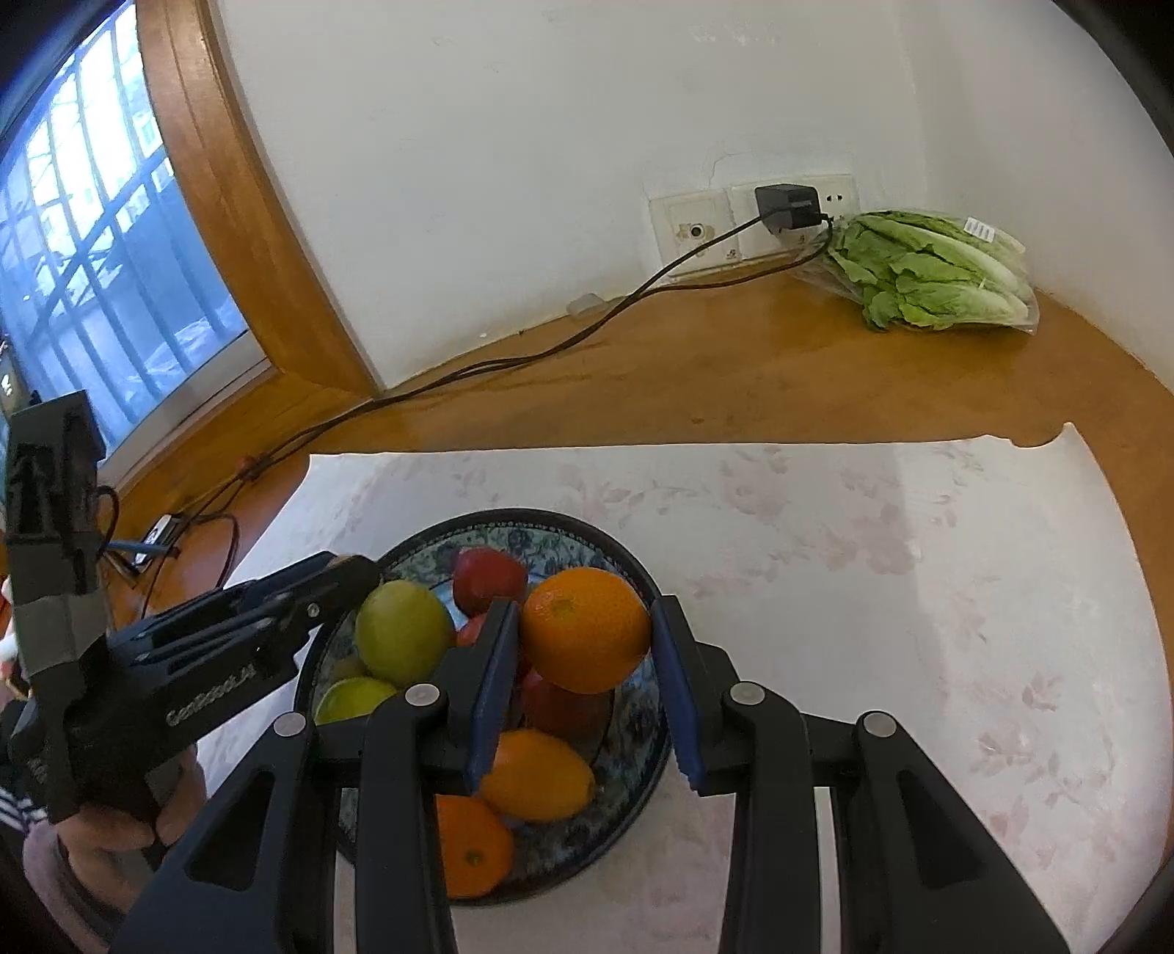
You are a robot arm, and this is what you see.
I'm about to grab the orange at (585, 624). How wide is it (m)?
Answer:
0.033
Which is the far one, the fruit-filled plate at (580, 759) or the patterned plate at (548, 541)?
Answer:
patterned plate
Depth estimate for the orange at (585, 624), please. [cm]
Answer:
10.8
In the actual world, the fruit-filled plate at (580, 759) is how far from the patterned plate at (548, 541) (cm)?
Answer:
10.4
